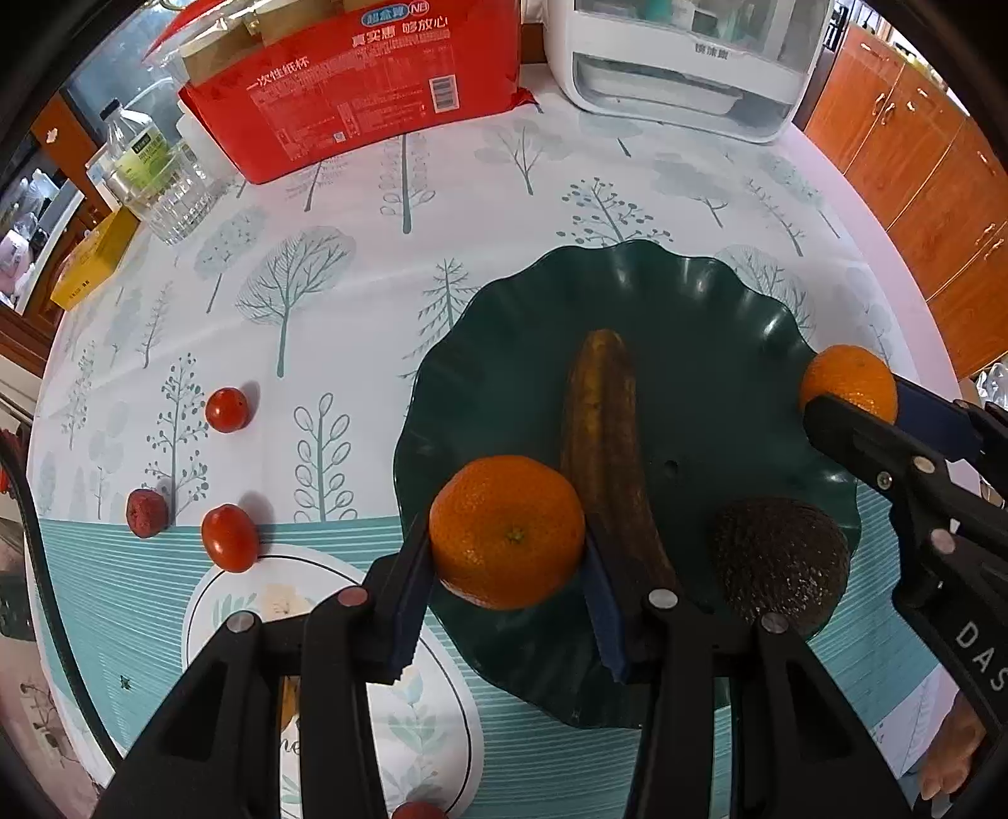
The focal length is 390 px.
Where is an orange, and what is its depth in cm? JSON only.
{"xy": [509, 518], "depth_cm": 9.6}
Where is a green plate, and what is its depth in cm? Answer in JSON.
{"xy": [719, 353], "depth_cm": 18.3}
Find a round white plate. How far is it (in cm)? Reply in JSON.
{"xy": [425, 721], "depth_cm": 14.9}
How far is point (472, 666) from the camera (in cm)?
13.2
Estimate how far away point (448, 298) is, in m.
0.213
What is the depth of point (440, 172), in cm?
25.0
